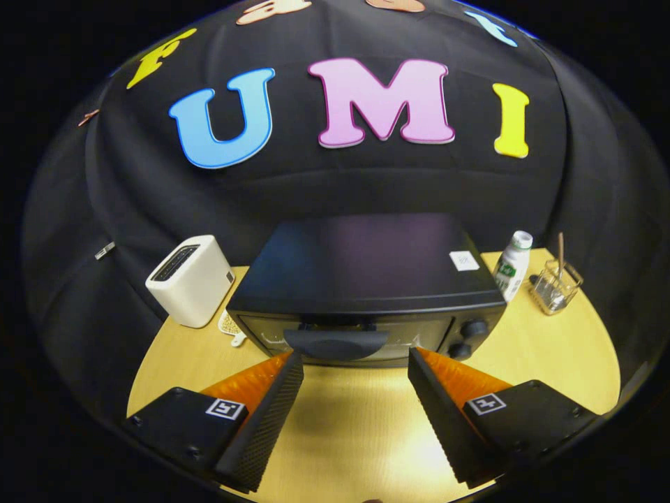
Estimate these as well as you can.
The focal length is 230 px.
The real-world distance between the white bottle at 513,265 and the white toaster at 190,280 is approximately 60.7 cm.
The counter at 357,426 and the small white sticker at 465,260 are 29.7 cm apart.
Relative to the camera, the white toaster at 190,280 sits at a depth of 40.5 cm.
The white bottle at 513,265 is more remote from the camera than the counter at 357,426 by 7.0 cm.
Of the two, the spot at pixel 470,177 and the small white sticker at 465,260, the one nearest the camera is the small white sticker at 465,260.
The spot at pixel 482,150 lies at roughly 55.5 cm from the camera.
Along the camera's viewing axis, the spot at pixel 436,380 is 9.0 cm out.
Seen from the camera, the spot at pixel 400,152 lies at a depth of 58.0 cm.
